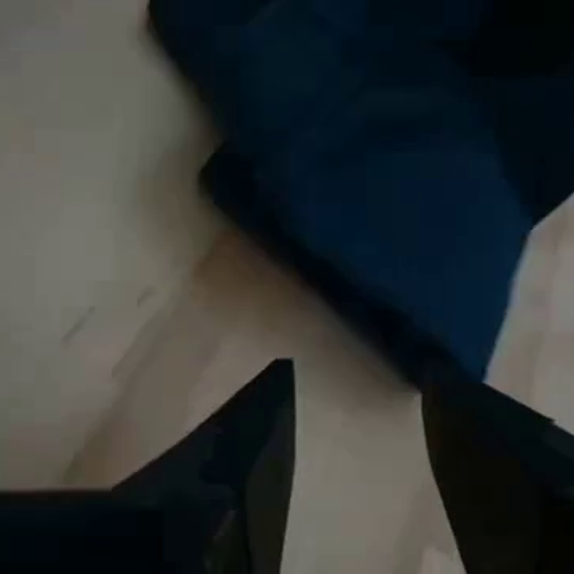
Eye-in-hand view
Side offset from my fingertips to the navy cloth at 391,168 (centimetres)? It's 1.8 centimetres right.
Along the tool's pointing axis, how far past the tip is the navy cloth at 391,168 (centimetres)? Approximately 11.6 centimetres.
